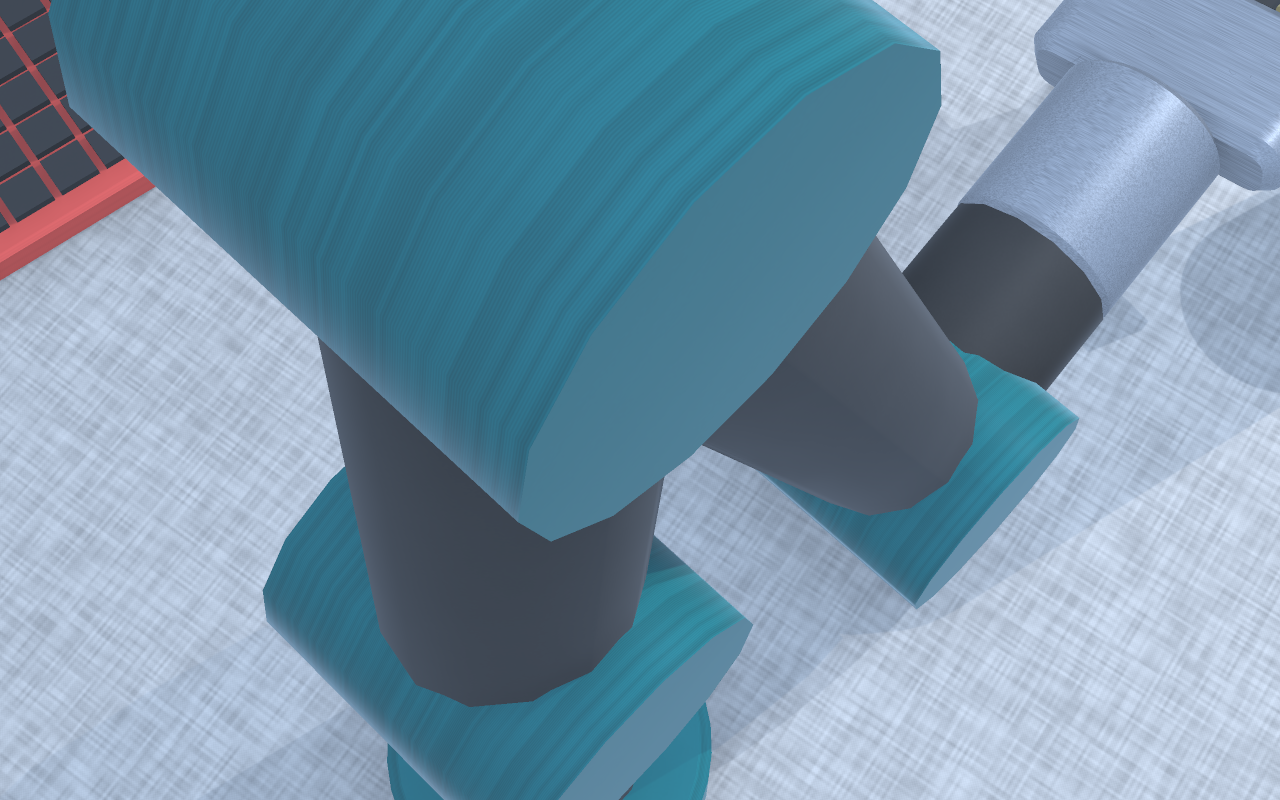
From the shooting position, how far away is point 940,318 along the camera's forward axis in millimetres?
524

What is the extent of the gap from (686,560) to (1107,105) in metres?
0.206

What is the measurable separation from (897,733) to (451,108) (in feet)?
1.391

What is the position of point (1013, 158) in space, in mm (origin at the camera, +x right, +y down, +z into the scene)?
(119, -77, 547)

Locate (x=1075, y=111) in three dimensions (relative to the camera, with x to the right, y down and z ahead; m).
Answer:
(0.138, -0.091, 0.543)

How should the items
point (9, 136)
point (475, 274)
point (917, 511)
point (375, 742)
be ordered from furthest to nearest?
1. point (9, 136)
2. point (375, 742)
3. point (917, 511)
4. point (475, 274)

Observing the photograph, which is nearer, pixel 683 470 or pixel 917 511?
pixel 917 511

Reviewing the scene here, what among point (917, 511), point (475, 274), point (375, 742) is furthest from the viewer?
point (375, 742)

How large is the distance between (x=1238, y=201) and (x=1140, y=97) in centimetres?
12.8

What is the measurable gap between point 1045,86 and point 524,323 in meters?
0.522

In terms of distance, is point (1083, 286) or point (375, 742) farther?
point (375, 742)

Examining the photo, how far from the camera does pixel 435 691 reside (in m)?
0.369

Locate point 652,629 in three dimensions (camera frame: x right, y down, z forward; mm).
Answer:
(3, 49, 368)

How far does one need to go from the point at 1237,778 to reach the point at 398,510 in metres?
0.381

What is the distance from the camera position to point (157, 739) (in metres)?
0.574

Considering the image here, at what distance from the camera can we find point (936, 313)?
52.5 centimetres

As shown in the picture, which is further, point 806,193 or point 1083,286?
point 1083,286

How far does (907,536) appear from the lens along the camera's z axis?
20.04 inches

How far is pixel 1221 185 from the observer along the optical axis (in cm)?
64.8

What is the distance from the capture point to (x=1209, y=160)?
546 millimetres

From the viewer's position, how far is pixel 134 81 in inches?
8.17

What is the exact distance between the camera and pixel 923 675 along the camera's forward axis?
578mm

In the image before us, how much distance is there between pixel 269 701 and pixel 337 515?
222 millimetres
